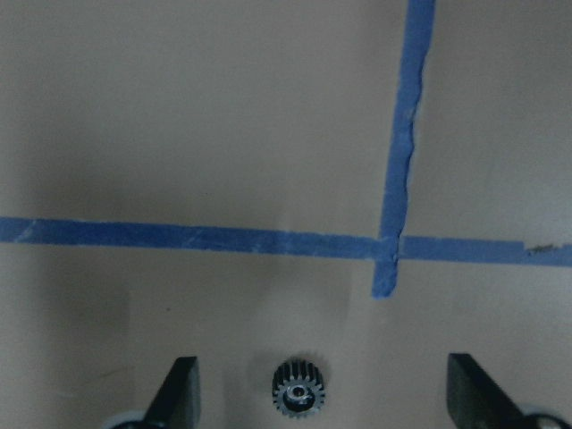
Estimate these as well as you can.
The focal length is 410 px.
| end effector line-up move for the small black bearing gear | left: 0.8 cm, then down: 2.0 cm |
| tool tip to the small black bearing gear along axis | 1.3 cm |
